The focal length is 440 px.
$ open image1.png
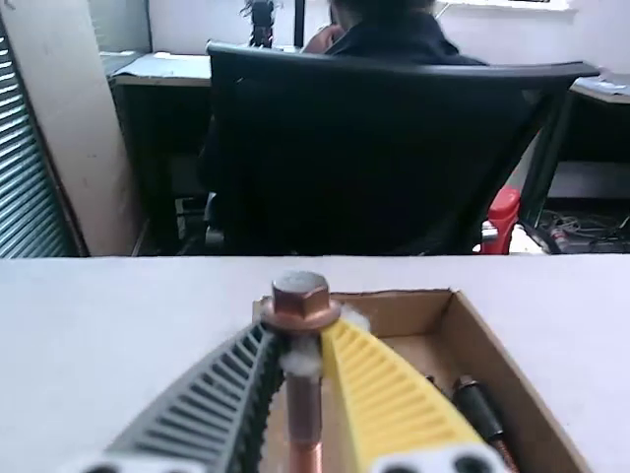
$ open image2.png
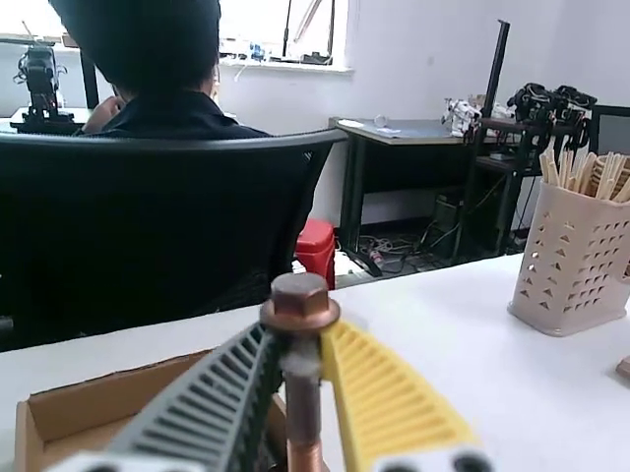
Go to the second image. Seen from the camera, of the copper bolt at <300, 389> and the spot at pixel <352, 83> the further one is the spot at pixel <352, 83>.
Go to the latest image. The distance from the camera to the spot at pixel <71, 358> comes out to 42.6 cm.
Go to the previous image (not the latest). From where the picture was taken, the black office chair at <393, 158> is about 63.9 cm away.
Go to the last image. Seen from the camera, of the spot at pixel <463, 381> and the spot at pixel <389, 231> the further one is the spot at pixel <389, 231>.
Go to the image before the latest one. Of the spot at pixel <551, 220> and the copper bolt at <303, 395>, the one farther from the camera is the spot at pixel <551, 220>.
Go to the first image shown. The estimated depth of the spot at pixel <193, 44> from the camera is 216.4 cm.
